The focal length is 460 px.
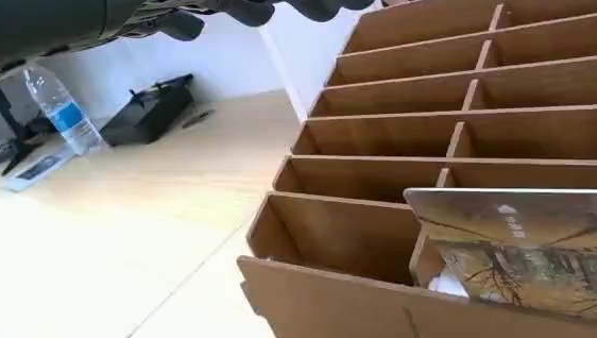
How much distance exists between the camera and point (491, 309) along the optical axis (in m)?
0.160

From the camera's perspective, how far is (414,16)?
0.275 meters

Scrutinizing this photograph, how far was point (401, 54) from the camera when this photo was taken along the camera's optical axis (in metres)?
0.264

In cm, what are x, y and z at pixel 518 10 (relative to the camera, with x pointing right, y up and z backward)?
(11.3, 8.2, -23.9)

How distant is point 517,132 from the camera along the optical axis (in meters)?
0.203

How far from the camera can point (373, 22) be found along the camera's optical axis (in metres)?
0.294

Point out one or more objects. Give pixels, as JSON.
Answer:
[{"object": "card", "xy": [545, 252]}]

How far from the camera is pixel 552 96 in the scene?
0.681 ft

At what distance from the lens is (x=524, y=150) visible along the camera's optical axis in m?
0.206

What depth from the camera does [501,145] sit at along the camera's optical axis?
0.210 meters

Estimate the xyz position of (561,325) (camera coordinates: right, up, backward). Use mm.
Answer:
(79, -47, -148)
